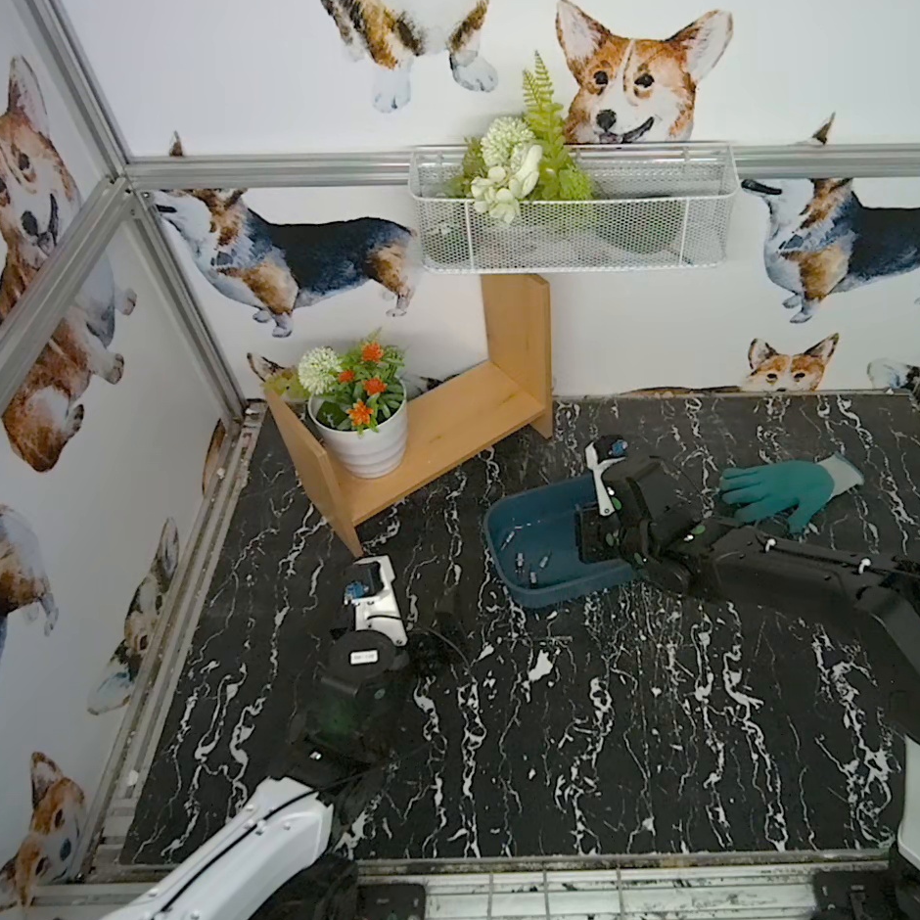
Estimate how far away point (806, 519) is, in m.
1.08
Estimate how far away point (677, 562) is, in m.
0.71
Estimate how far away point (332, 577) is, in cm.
102.6
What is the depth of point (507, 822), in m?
0.82
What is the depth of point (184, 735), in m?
0.89
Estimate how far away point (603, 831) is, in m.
0.81
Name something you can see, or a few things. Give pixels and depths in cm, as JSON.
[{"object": "wooden shelf stand", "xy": [478, 405], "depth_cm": 114.5}, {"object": "white pot orange flowers", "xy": [358, 405], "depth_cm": 94.4}]
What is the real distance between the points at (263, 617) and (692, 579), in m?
0.60
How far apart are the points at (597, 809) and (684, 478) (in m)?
0.51
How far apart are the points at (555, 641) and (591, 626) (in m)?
0.05
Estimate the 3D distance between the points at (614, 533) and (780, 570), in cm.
24.4
